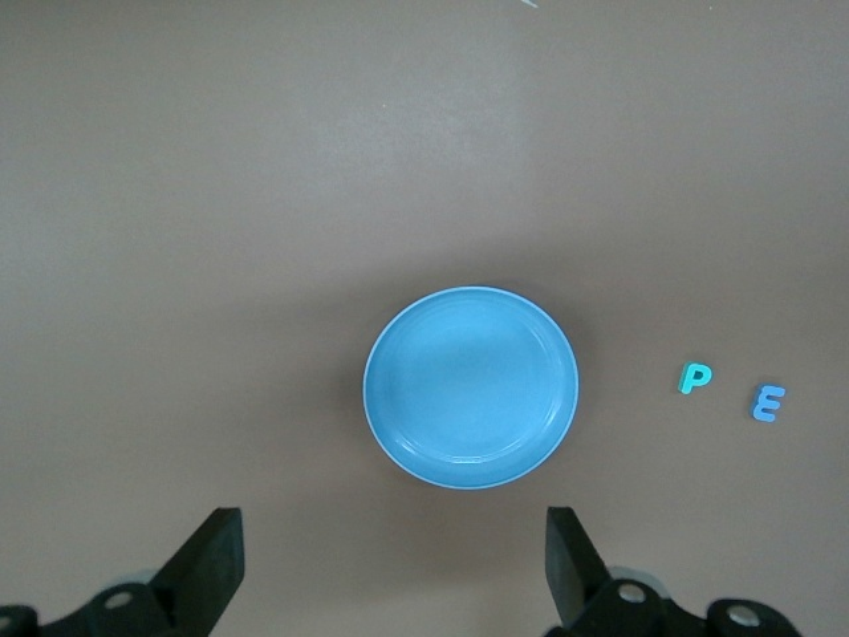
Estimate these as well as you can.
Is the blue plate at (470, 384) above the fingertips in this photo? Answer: yes
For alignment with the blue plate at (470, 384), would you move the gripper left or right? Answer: right
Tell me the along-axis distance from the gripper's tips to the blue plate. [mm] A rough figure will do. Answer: approximately 327 millimeters
